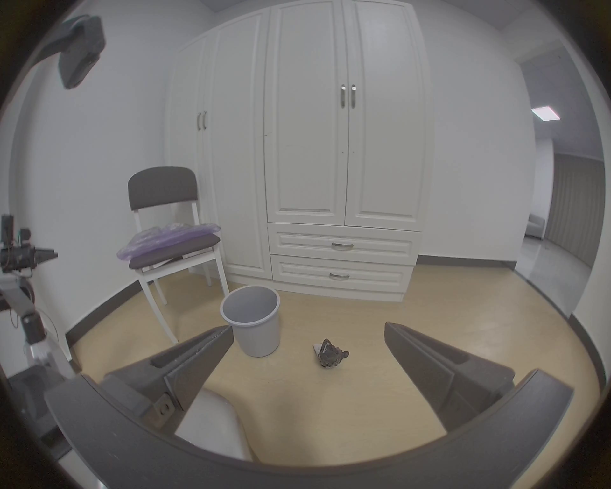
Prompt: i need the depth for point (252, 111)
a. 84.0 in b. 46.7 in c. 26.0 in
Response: c. 26.0 in

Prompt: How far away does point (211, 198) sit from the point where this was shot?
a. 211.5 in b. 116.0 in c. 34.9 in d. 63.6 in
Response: c. 34.9 in

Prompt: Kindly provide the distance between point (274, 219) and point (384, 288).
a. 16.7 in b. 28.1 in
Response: b. 28.1 in

